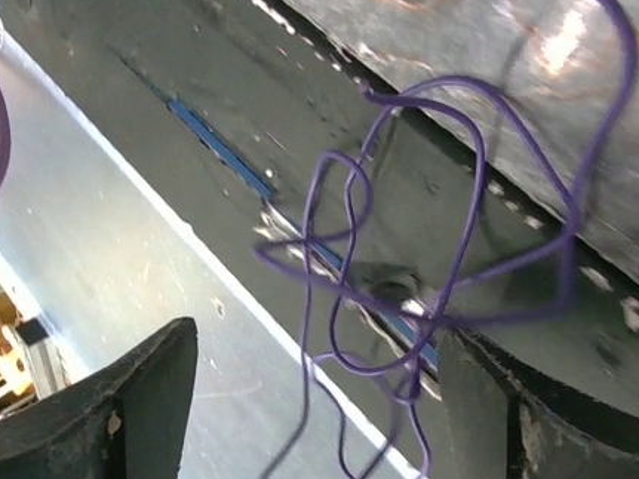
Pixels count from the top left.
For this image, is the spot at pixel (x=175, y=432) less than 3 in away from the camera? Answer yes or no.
no
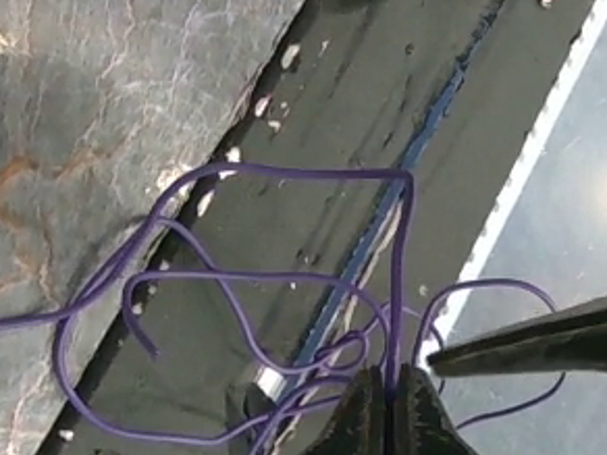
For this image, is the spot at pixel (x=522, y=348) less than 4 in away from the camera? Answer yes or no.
no
